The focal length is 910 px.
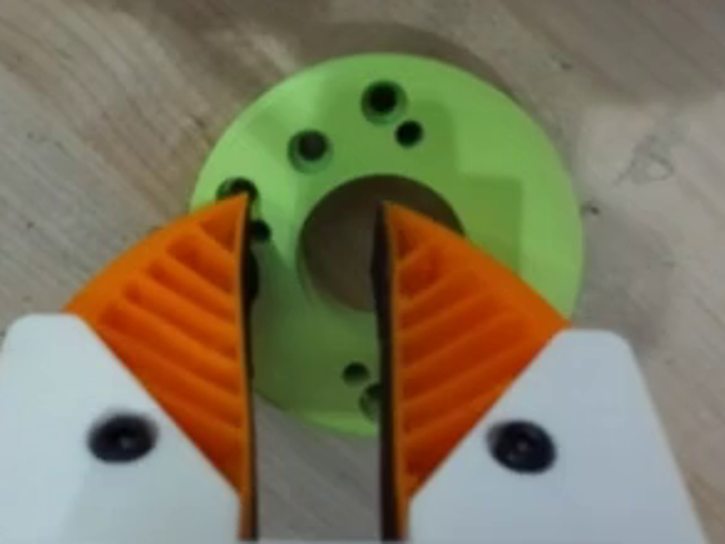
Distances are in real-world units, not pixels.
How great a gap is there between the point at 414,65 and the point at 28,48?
91 millimetres

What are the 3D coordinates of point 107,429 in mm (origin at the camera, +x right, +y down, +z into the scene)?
(-39, 24, 139)

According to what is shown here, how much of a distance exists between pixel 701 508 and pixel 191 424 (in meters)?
0.16

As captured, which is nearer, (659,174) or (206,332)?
(206,332)

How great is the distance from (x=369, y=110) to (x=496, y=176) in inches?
1.27

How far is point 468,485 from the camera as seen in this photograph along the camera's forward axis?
0.418ft

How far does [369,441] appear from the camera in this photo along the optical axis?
238 mm

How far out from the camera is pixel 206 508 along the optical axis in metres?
0.12

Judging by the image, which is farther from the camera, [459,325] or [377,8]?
[377,8]

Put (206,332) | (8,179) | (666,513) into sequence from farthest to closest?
(8,179) > (206,332) > (666,513)

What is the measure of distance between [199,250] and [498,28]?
9.0 cm

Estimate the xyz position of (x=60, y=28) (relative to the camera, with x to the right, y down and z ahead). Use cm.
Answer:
(-7.1, -5.7, 20.6)

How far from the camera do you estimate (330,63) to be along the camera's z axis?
0.632ft

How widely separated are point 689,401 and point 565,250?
55mm

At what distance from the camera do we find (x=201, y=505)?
124mm

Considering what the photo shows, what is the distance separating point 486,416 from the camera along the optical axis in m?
0.14

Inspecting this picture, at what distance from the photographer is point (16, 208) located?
0.710 ft

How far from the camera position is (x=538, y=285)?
0.22 metres

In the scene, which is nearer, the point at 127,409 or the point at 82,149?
the point at 127,409

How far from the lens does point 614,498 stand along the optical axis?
0.412 ft

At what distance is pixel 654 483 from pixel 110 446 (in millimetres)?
78

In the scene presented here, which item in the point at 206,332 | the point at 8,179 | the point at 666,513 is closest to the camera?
the point at 666,513

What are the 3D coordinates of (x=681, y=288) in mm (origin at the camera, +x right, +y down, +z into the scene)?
(79, 4, 230)
